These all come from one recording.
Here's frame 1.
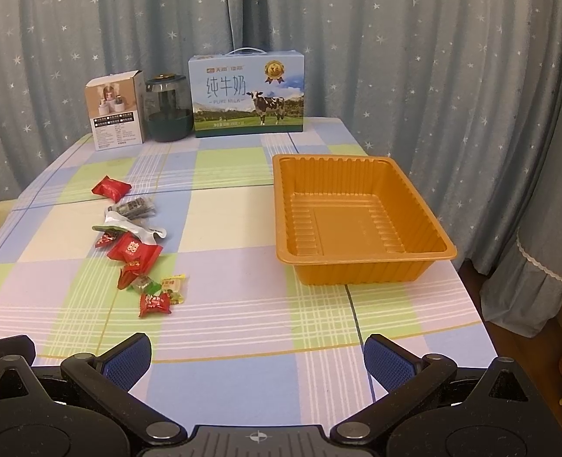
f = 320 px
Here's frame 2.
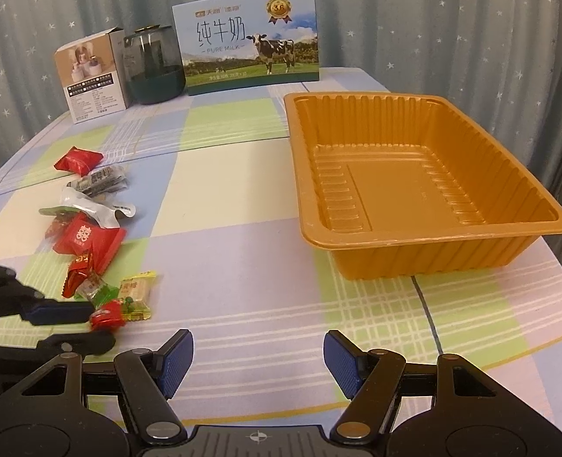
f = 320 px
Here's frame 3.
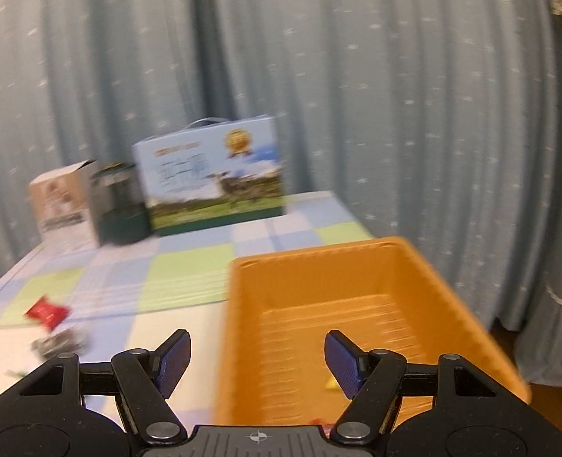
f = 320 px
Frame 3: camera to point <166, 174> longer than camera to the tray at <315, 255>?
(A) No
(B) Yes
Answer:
(B) Yes
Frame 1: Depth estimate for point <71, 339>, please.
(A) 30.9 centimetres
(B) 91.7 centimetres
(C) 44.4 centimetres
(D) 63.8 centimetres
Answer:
(A) 30.9 centimetres
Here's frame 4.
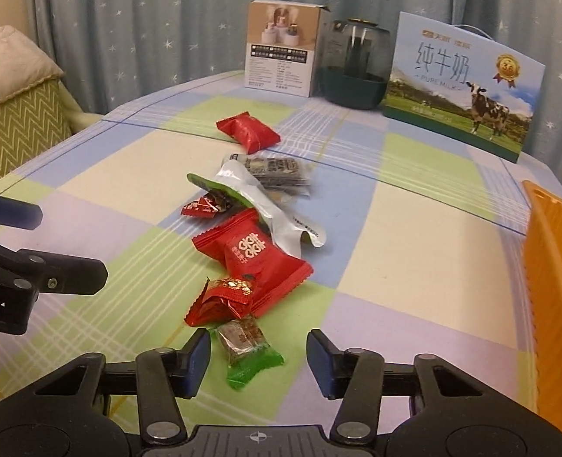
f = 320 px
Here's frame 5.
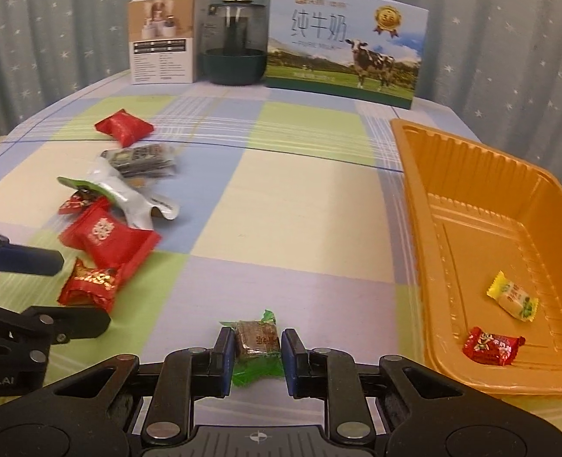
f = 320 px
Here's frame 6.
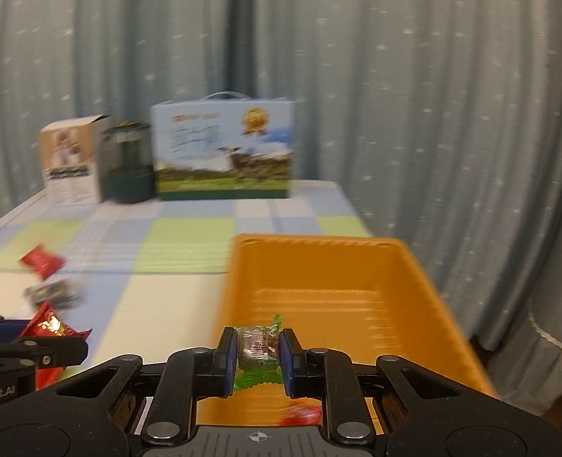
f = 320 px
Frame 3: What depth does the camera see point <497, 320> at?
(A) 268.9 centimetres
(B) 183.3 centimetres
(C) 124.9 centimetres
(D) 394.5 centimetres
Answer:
(C) 124.9 centimetres
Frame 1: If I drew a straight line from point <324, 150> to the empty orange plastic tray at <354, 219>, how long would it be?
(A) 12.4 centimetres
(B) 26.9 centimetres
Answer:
(B) 26.9 centimetres
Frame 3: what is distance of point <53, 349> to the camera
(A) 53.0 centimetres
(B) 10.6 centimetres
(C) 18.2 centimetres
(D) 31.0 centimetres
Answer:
(D) 31.0 centimetres
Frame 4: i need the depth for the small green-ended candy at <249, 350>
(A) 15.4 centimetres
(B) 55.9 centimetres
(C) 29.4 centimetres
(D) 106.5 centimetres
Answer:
(A) 15.4 centimetres
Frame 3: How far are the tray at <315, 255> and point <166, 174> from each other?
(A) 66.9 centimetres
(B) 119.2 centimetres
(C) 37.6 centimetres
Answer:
(C) 37.6 centimetres
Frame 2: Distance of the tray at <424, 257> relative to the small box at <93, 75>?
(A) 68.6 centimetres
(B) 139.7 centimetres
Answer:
(A) 68.6 centimetres
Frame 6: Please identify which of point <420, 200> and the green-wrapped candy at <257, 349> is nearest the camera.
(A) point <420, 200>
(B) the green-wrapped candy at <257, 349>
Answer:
(B) the green-wrapped candy at <257, 349>
